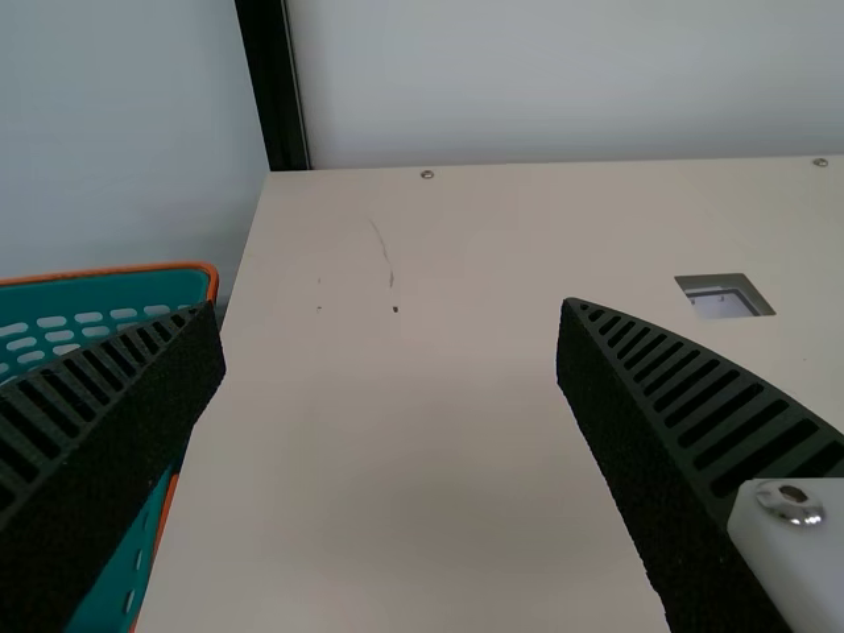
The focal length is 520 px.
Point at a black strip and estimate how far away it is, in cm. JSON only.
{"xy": [273, 85], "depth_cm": 49.5}
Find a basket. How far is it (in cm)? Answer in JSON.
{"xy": [54, 313], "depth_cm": 50.6}
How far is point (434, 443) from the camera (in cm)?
31.0
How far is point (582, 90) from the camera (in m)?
0.563
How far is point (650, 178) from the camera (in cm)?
54.3
